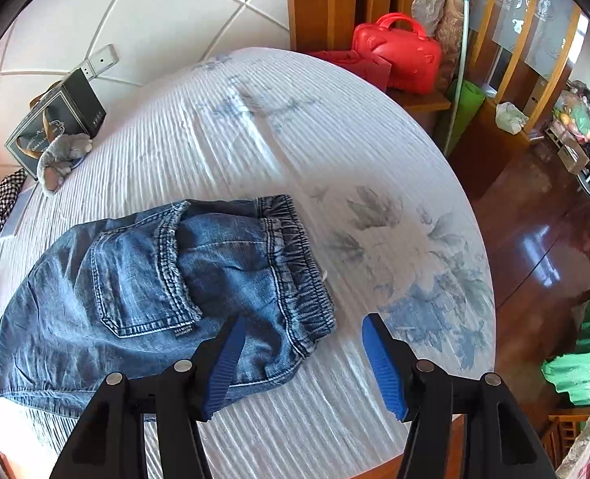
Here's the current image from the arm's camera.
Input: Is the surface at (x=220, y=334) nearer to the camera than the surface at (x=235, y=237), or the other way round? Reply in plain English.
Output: Looks like the surface at (x=220, y=334).
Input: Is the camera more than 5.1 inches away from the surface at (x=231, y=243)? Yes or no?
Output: Yes.
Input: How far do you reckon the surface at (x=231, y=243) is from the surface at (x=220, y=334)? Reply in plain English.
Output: Looks like 4.1 inches.
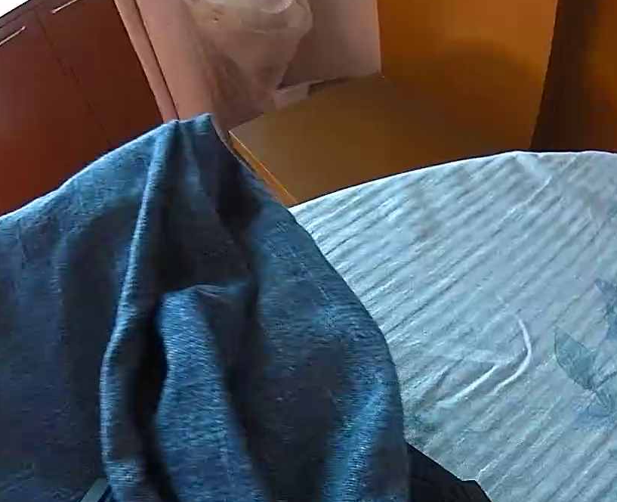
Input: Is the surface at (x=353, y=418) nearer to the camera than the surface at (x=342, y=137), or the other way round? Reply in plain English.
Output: Looks like the surface at (x=353, y=418).
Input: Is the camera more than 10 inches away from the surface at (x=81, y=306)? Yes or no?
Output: No.
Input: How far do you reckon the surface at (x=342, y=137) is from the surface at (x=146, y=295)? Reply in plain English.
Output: Looks like 22.9 inches.
